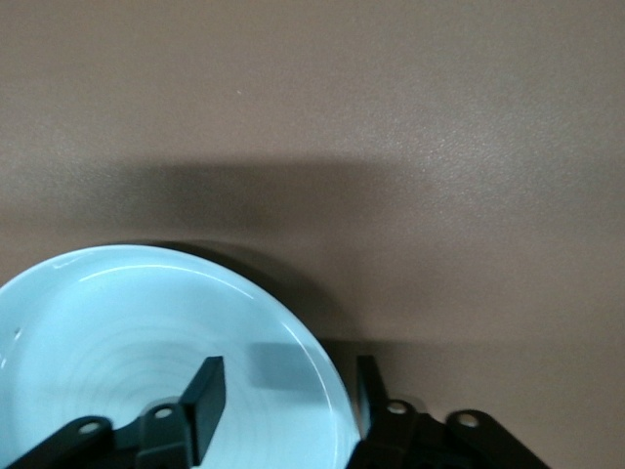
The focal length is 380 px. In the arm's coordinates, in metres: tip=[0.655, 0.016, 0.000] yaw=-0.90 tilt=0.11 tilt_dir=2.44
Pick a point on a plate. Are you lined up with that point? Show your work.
Plate: pixel (128, 361)
Spot straight below the gripper: (289, 373)
Gap right in the picture ≈ -0.070 m
Gap up in the picture ≈ 0.006 m
Picture right, in the arm's axes = (cos(yaw), sin(yaw)) = (cos(-0.90), sin(-0.90)) = (0.622, -0.783)
Picture up, in the arm's axes = (-sin(yaw), cos(yaw)) = (0.783, 0.622)
Move = gap right × picture right + gap up × picture up = -0.070 × (0.622, -0.783) + 0.006 × (0.783, 0.622) = (-0.039, 0.059) m
Target = tip + move = (0.655, 0.016) + (-0.039, 0.059) = (0.616, 0.075) m
Length of the move = √((-0.039)² + 0.059²) = 0.071 m
Lined up (within 0.02 m)? 0.071 ≥ 0.02, so no
